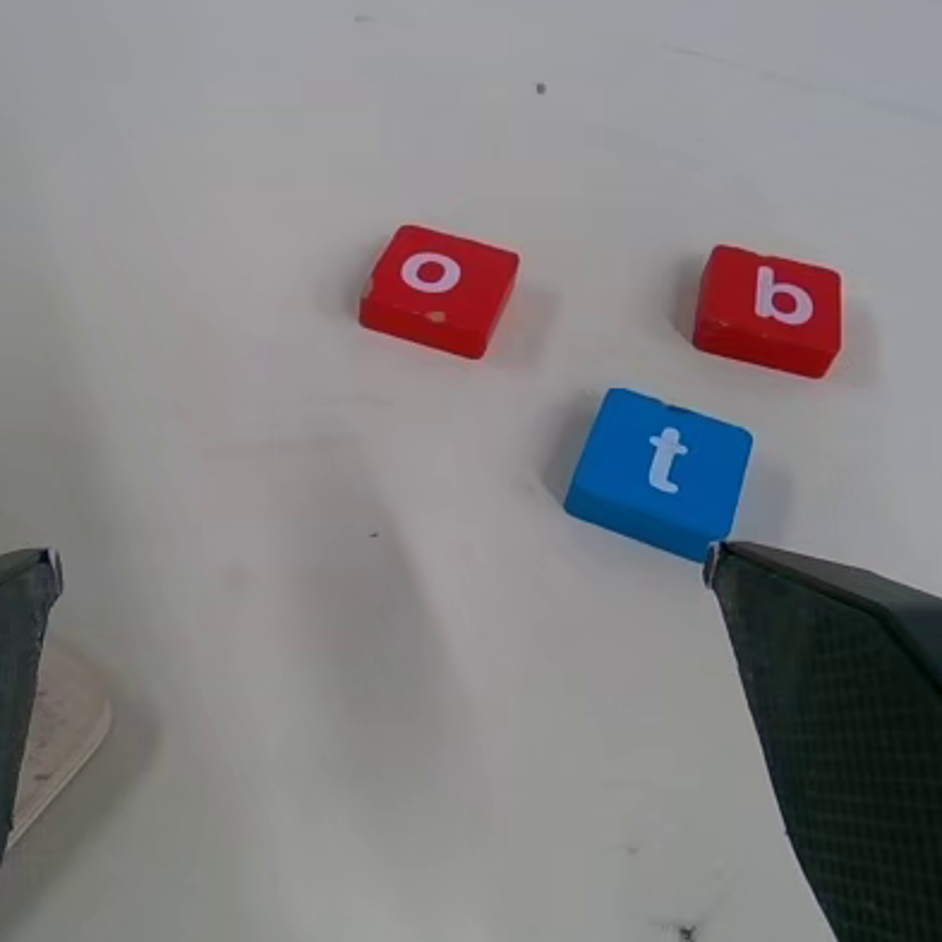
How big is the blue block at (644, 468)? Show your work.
Physical size ≈ 3.0 cm
Endpoints: (586, 447), (737, 502)
Apparent size = √((737 - 586)² + (502 - 447)²) = 161 px
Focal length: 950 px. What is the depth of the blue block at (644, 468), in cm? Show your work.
Distance from the camera = focal length × physical size / apparent size = 950 × 3.0 / 161 = 17.7 cm
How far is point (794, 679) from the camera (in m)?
0.087
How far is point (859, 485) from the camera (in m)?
0.196
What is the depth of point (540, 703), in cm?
17.0
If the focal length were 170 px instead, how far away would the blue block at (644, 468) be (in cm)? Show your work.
Distance from the camera = focal length × physical size / apparent size = 170 × 3.0 / 161 = 3.2 cm
